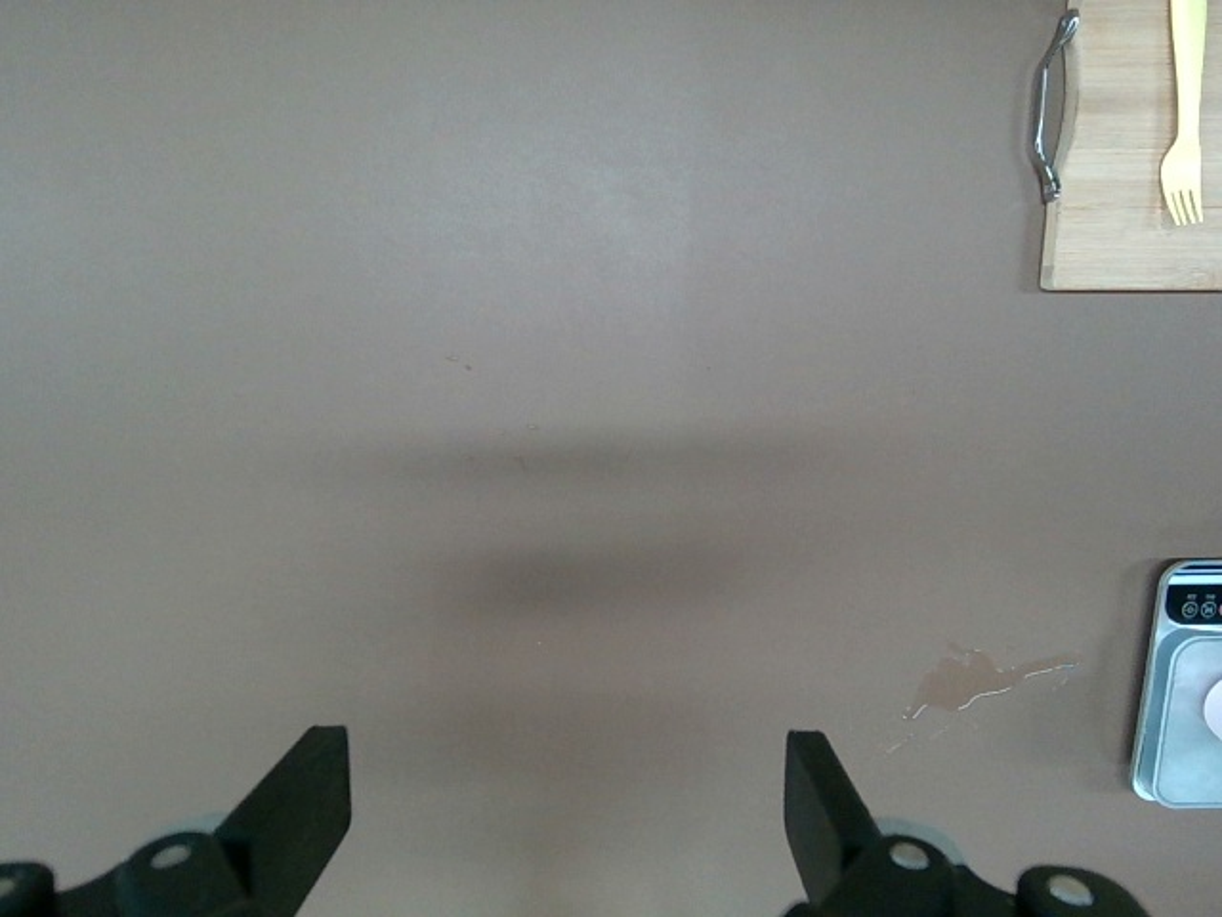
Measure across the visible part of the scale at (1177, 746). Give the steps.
Actual size: about 19.4 cm
Edge pixels: (1177, 564), (1177, 807)
Size in the image = 807 - 564 = 243 px
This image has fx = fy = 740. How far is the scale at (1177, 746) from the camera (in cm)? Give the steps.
Depth = focal length * actual size / size in the image = 740 * 19.4 / 243 = 59.1 cm
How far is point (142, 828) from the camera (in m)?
0.60
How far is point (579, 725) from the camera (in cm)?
58.7
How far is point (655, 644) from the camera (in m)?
0.57
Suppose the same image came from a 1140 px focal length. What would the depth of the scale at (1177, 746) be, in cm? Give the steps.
Depth = focal length * actual size / size in the image = 1140 * 19.4 / 243 = 91.0 cm
